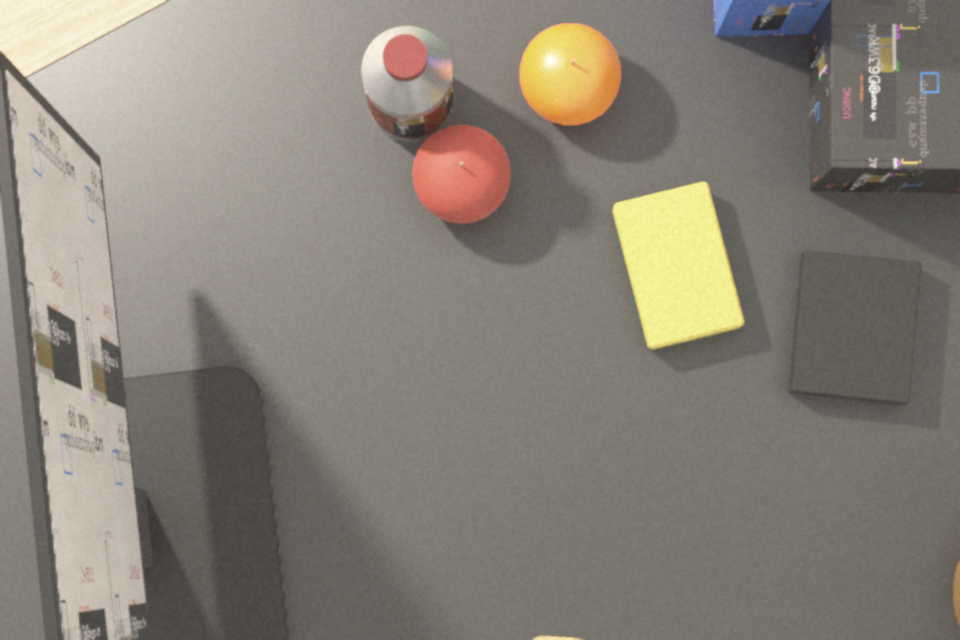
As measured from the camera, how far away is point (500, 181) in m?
1.521

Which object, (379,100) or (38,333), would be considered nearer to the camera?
(38,333)

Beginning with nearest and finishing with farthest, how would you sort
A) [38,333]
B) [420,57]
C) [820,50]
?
[38,333] → [420,57] → [820,50]

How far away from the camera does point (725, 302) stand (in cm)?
154.0

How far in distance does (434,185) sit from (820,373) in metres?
0.309

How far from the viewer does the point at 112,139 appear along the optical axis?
157.7 cm

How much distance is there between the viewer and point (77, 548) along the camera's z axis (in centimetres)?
119.1

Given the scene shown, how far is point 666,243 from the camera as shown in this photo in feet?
5.069

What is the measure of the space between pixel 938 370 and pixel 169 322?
0.563 metres

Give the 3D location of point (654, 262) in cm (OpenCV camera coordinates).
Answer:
(12.6, -4.2, 154.3)

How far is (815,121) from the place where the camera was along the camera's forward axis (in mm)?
1551

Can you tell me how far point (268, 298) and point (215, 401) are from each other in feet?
0.280

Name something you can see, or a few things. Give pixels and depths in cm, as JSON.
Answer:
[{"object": "bottle", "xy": [408, 83], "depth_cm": 145.6}]

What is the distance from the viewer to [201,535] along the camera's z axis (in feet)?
5.036

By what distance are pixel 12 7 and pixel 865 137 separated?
1106mm

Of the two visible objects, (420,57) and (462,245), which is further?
(462,245)

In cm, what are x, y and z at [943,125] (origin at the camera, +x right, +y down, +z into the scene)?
(32.1, -13.5, 148.0)

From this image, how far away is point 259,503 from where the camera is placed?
1538 millimetres
